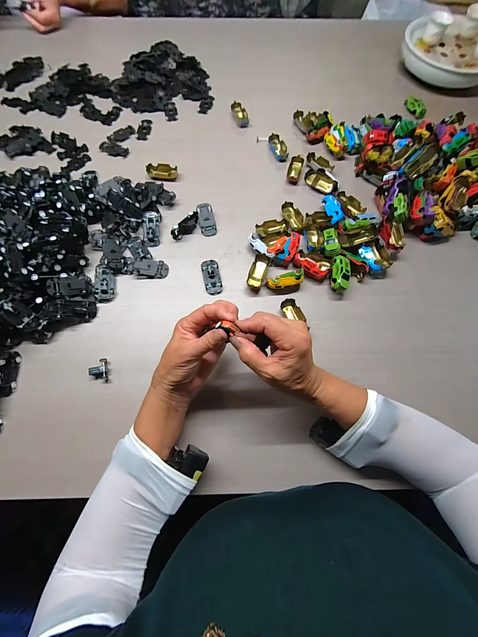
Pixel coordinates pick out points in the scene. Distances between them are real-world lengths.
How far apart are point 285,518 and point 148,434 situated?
6.79 inches

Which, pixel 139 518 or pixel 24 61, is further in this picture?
pixel 24 61

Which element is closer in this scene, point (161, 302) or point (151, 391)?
point (151, 391)

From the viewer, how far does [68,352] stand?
1.332 ft

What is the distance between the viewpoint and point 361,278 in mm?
456

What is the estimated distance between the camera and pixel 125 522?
0.28 m

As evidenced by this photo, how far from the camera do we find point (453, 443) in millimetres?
290

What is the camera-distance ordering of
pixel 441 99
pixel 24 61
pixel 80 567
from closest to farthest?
pixel 80 567, pixel 441 99, pixel 24 61

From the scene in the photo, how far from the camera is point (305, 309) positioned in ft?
1.42

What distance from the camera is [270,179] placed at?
1.773 ft

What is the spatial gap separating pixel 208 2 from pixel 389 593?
2.41 meters

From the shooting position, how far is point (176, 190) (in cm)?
51.1

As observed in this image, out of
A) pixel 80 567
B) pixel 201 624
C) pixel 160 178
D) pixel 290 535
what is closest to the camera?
pixel 201 624

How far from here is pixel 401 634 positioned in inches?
5.94

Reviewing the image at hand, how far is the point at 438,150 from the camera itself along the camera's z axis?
1.544 ft

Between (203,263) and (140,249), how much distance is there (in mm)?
114

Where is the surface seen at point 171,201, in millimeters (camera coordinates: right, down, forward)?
(-132, -230, 498)

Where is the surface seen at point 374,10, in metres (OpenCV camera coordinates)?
(0.496, -1.124, 0.923)

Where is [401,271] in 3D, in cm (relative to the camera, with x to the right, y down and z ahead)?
(30.2, -8.8, 47.1)

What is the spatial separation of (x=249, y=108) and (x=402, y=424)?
722 mm

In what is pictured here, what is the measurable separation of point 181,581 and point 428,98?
0.98 metres

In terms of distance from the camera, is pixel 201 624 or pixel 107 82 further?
pixel 107 82

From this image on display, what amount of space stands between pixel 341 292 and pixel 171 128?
1.778 feet
